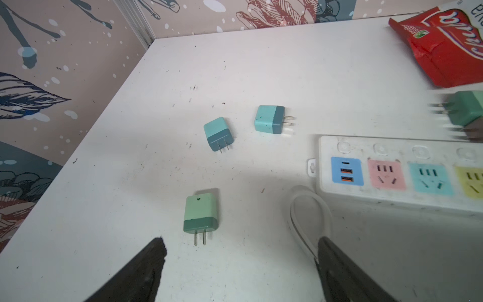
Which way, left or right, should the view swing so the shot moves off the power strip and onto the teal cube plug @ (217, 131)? left
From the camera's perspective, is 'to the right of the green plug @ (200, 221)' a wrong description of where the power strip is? no
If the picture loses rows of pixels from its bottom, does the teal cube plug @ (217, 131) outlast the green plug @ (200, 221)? yes
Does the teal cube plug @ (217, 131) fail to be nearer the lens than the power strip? yes
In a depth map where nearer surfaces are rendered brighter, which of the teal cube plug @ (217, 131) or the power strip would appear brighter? the power strip
